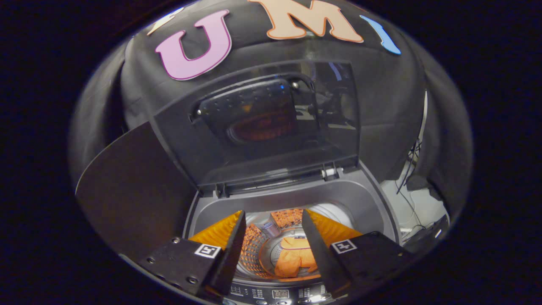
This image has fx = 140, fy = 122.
How much distance lies between the washing machine lid at (262, 126) and the open washing machine at (363, 199), point to point? No need to be exact. Tell me briefly.
Looks like 22cm.

Of the spot at (256, 186) and the open washing machine at (363, 199), which one is farther from the camera? Tell me briefly.
The spot at (256, 186), it's more distant.

From where this photo was taken, how far away is the spot at (242, 102)? No need to be exact. Tell me briefly.
Roughly 17cm from the viewpoint.

